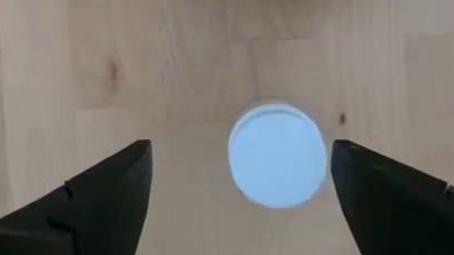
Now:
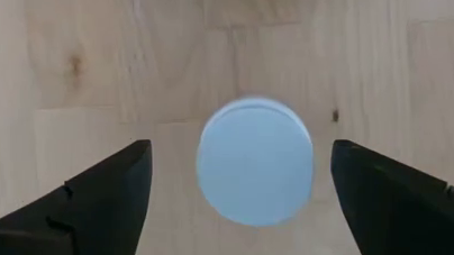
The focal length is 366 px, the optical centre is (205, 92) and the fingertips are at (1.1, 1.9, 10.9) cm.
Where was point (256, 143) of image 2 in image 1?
[282, 141]
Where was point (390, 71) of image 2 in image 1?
[391, 80]
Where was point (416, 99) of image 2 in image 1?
[413, 104]
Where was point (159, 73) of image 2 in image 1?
[187, 80]
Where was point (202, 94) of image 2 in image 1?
[226, 99]
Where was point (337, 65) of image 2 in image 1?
[344, 75]
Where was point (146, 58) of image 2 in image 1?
[177, 67]
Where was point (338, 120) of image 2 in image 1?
[345, 123]
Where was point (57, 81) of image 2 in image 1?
[97, 85]
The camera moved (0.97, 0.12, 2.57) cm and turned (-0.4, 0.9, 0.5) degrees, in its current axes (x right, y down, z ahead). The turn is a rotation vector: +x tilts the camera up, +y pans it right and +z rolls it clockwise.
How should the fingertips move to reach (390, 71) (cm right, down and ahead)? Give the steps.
Same point in image 1: (391, 80)
Lens distortion: small
Without the rotation = (391, 80) rotated by (0.4, -0.9, -0.5) degrees = (384, 76)
Parallax in x = 384 − 390 = -6 px, too small to triangulate
Depth ≈ 16.9 cm
Right of the camera = (x − centre x) × depth / focal length = (390 − 205) × 16.9 / 366 = 8.5 cm
Down from the camera = (y − centre y) × depth / focal length = (71 − 92) × 16.9 / 366 = -1.0 cm
Offset = (right, down, depth) − fingertips = (8.5, -1.0, 16.9) − (1.1, 1.9, 10.9) = (7.4, -2.9, 6.0) cm
Would closing now pinch that exact spot? no
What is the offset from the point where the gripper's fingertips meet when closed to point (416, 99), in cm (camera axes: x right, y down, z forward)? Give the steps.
Same point in image 1: (413, 104)
Lens distortion: small
Without the rotation = (413, 104) rotated by (0.4, -0.9, -0.5) degrees = (406, 100)
Parallax in x = 406 − 416 = -10 px
Pixels from centre = 406 − 205 = 201 px
Depth = (focal length × move right − pixels from centre × move ahead) / parallax = (366 × 0.97 − 201 × 2.57) / (-10) = (355.02 − 516.57) / (-10) = -161.55 / (-10) = 16.2 cm
Right of the camera = (x − centre x) × depth / focal length = (416 − 205) × 16.2 / 366 = 9.3 cm
Down from the camera = (y − centre y) × depth / focal length = (99 − 92) × 16.2 / 366 = 0.3 cm
Offset = (right, down, depth) − fingertips = (9.3, 0.3, 16.2) − (1.1, 1.9, 10.9) = (8.2, -1.6, 5.3) cm
Would closing now pinch that exact spot? no
